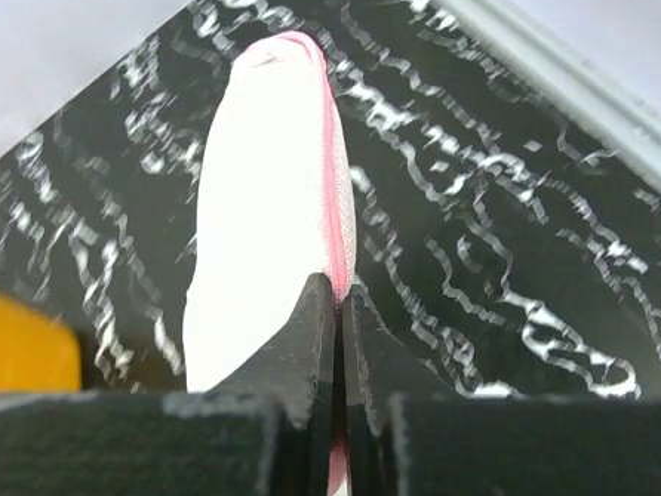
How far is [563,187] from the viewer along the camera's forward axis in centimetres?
40.5

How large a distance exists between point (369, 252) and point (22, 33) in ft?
1.216

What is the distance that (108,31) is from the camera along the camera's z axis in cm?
55.9

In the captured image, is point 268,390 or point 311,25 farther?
point 311,25

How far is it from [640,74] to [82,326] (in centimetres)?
48.2

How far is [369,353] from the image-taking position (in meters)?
0.096

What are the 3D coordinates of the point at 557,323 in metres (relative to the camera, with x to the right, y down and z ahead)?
(0.149, 0.049, 0.378)

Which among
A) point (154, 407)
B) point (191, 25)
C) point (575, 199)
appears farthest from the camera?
point (191, 25)

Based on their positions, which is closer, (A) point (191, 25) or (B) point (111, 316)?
(B) point (111, 316)

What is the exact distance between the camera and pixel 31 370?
412mm

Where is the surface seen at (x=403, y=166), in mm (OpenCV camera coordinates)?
(57, -64, 449)

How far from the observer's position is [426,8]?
491 mm

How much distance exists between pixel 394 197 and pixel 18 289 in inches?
13.71

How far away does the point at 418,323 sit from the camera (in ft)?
1.332

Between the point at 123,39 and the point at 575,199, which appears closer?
the point at 575,199

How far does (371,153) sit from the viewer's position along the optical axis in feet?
1.511

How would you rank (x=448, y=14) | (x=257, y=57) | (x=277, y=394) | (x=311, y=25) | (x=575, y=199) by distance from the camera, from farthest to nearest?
(x=311, y=25)
(x=448, y=14)
(x=575, y=199)
(x=257, y=57)
(x=277, y=394)

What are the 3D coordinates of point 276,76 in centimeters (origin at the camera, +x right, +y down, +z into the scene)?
(-1.6, -5.2, 17.5)

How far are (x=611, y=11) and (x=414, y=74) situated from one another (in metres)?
0.153

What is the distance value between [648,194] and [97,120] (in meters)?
0.488

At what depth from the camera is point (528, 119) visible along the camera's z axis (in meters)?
0.429

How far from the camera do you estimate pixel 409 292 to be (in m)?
0.415
